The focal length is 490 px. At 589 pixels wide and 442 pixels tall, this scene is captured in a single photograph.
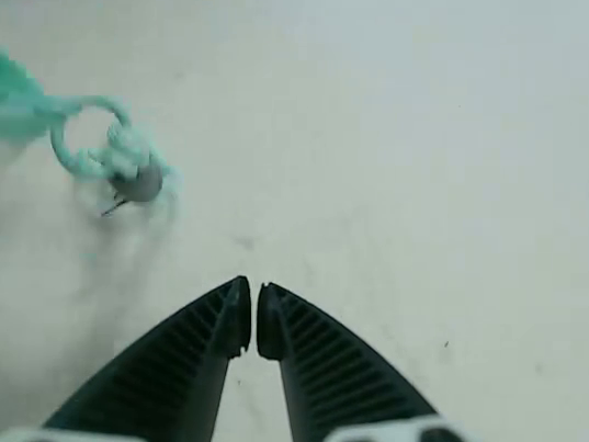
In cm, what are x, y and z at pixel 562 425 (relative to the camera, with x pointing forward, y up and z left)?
(19.1, -7.8, -10.2)

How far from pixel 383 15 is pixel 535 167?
136 millimetres

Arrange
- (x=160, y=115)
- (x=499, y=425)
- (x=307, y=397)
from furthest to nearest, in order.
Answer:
(x=160, y=115)
(x=499, y=425)
(x=307, y=397)

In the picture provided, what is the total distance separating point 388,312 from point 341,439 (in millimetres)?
142

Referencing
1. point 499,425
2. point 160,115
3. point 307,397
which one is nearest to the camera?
point 307,397

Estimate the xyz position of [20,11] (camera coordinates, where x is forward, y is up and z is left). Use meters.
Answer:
(0.313, 0.135, 0.176)

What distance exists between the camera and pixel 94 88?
0.920 ft

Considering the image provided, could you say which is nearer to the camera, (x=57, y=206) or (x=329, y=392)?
(x=329, y=392)

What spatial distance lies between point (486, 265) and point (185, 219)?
141 mm

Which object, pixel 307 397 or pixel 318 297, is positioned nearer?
pixel 307 397

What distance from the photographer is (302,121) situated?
27.1cm

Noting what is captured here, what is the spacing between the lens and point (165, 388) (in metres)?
0.093

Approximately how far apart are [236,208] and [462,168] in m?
0.116

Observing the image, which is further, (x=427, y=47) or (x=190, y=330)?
(x=427, y=47)

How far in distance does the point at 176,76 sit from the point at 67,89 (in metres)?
0.062

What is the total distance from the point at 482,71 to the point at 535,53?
0.037 meters

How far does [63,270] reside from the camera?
8.91 inches

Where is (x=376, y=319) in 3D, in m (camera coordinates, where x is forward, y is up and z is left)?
(0.213, -0.042, -0.035)

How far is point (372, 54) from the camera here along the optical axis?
11.65 inches

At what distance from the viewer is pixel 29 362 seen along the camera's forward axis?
0.205 meters

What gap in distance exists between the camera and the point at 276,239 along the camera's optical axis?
9.19 inches

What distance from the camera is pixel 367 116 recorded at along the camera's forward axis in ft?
0.891

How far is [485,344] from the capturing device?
20.7 centimetres
